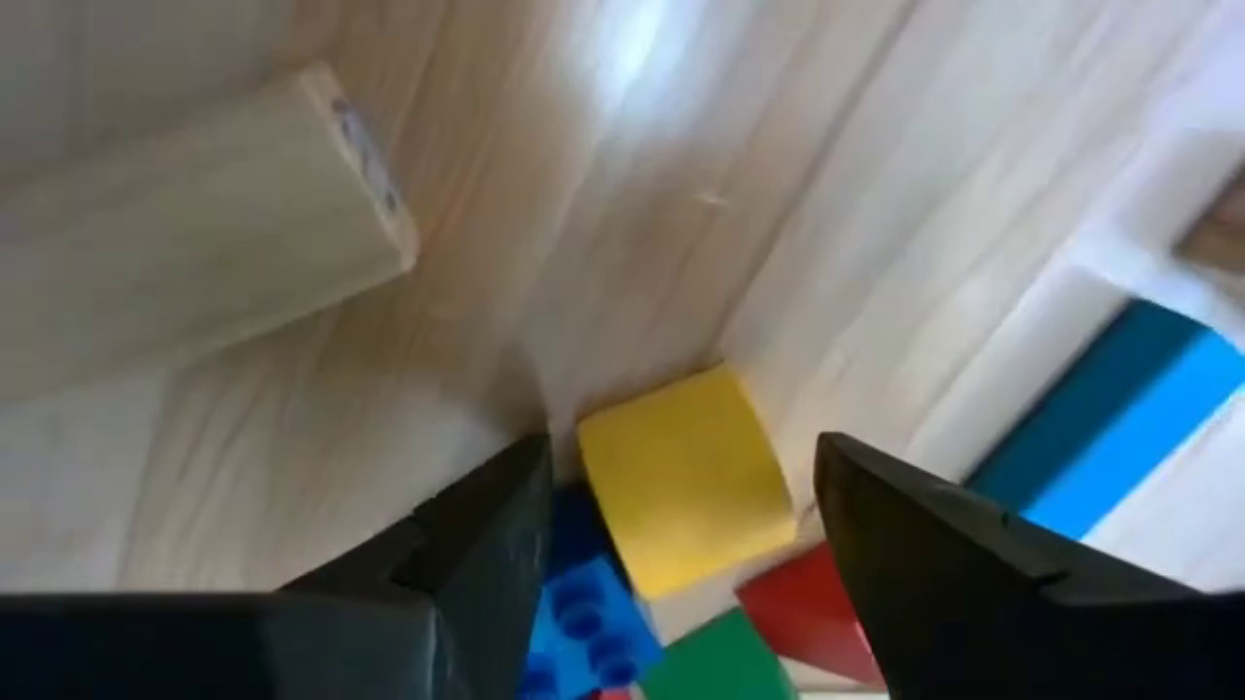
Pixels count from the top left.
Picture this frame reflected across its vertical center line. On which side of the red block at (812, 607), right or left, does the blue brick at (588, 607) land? right
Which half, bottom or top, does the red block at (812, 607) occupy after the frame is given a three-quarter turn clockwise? top
